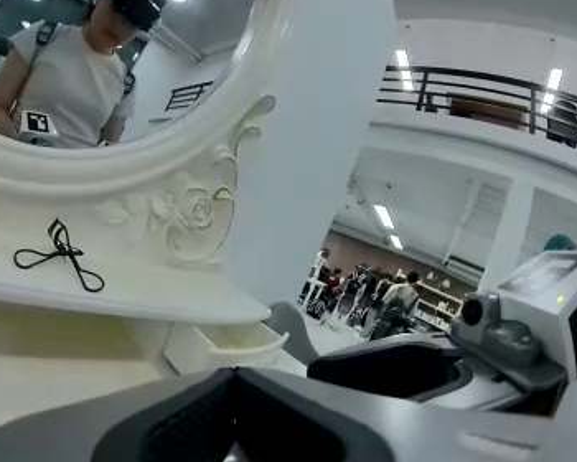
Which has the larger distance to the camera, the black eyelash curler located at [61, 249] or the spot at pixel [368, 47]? spot at pixel [368, 47]
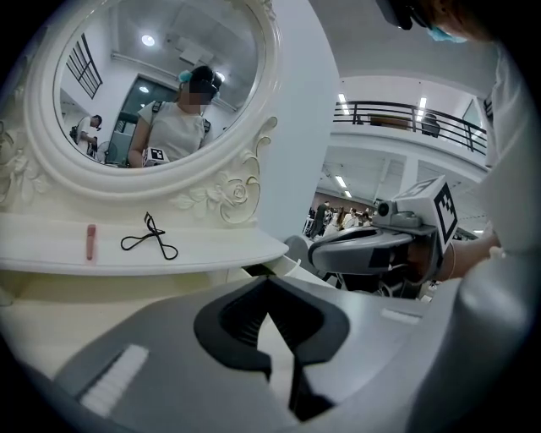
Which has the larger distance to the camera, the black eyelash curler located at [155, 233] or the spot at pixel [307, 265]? spot at pixel [307, 265]
